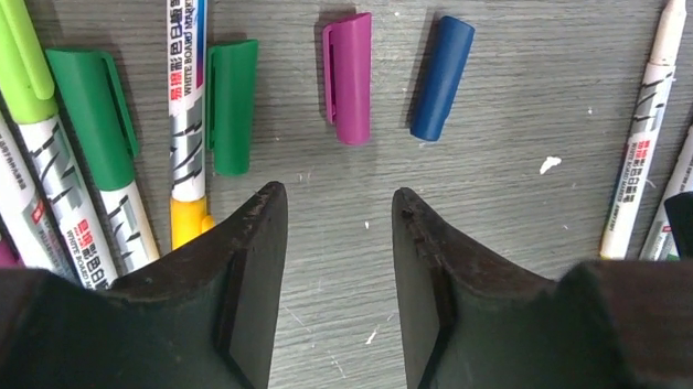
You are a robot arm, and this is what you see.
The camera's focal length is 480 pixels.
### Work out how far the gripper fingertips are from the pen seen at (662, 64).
14.3 cm

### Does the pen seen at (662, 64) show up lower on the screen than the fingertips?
No

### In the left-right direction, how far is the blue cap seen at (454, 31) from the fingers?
Right by 3.7 cm

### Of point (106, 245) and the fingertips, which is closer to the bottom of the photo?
Point (106, 245)

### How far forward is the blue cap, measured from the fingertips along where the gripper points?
4.2 cm

